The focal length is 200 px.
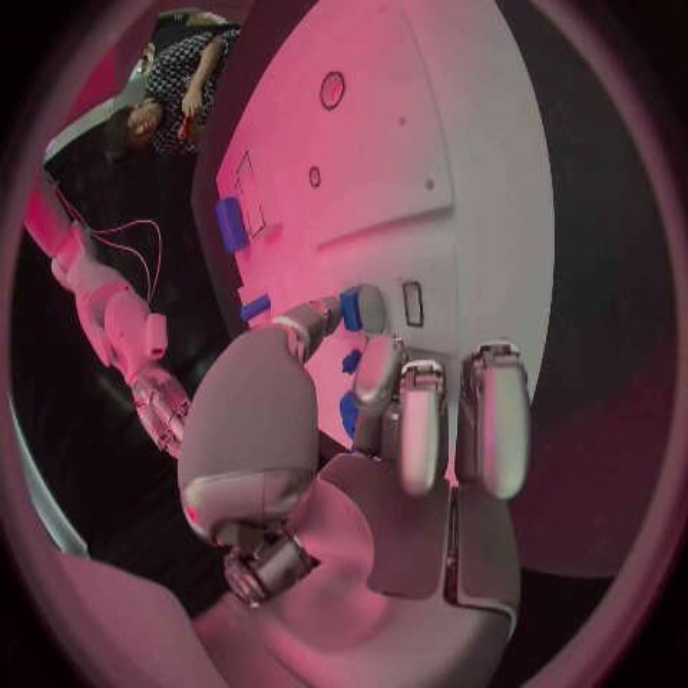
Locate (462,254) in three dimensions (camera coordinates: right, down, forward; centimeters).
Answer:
(6.1, -3.7, 8.7)

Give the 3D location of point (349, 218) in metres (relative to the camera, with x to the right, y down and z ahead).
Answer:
(0.002, -0.066, 0.117)

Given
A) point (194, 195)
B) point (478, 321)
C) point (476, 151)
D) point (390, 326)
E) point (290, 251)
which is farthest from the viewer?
point (194, 195)

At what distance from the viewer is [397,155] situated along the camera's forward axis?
0.082m

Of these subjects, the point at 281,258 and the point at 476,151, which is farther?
the point at 281,258

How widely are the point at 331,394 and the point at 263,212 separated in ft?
0.600

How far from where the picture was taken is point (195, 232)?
1.534 ft

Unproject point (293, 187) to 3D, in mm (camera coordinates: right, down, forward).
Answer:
(-44, -105, 139)

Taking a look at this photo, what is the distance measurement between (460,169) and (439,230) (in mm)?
28

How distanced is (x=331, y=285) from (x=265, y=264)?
11.6cm

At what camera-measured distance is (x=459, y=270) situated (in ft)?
0.299

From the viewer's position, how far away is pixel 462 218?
0.080 meters

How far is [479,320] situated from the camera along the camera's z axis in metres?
0.093

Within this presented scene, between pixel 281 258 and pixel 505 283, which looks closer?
pixel 505 283

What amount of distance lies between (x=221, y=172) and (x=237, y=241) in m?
0.120

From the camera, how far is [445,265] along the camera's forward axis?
94 millimetres

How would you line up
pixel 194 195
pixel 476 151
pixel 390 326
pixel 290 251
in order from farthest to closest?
pixel 194 195
pixel 290 251
pixel 390 326
pixel 476 151

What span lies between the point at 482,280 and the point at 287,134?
0.550 feet

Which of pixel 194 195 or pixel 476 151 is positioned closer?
pixel 476 151

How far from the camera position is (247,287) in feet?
0.935

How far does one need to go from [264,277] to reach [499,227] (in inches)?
9.62

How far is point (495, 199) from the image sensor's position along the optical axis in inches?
2.59

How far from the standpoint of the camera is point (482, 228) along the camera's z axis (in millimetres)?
75
